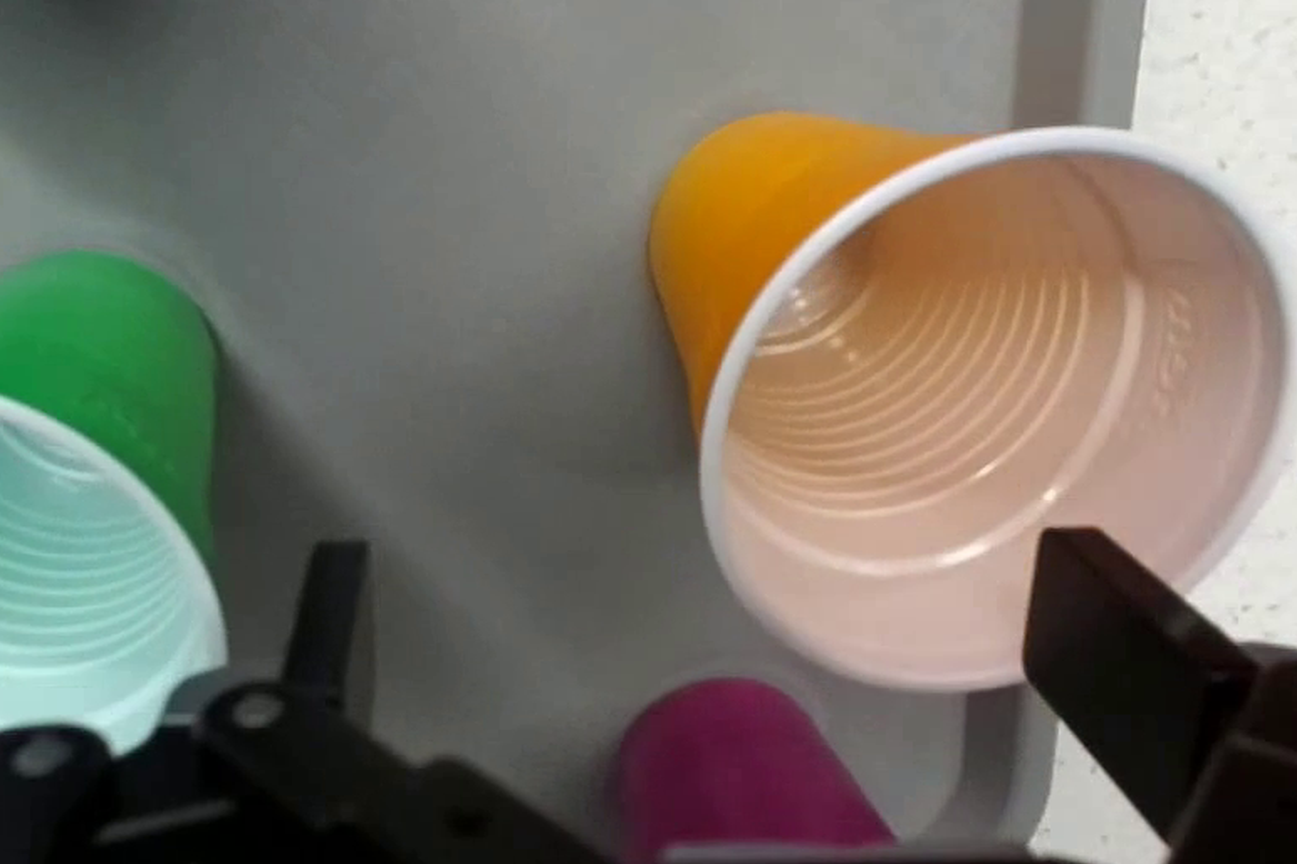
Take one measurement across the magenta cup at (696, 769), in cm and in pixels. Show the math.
Actual size ≈ 6.5 cm
Endpoints: (609, 777), (840, 758)
Size in pixels = sqrt((840 - 609)^2 + (777 - 758)^2) = 232 px
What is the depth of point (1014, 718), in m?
0.352
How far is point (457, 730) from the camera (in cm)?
34.8
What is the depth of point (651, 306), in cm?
29.3
